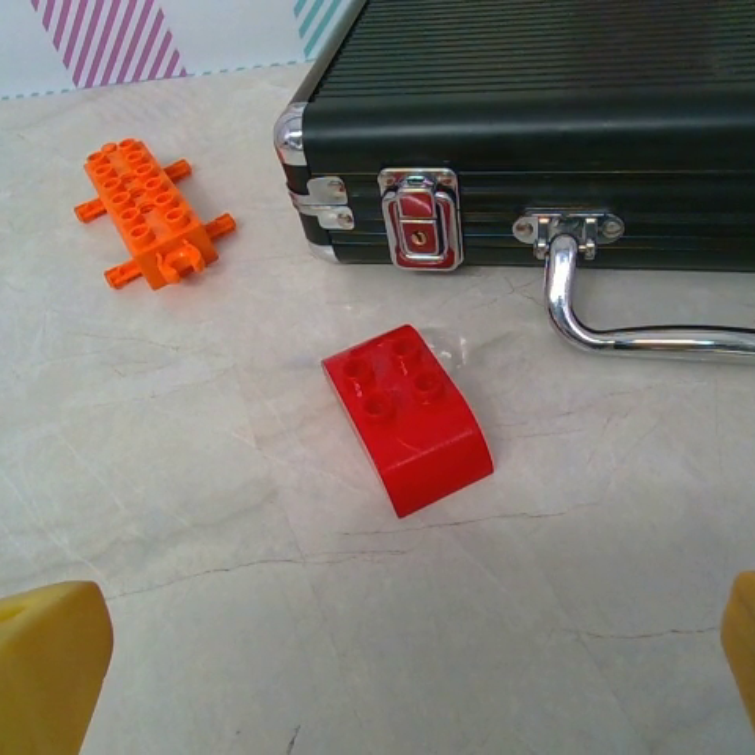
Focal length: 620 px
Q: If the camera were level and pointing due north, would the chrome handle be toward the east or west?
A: east
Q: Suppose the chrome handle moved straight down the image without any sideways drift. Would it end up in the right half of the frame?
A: yes
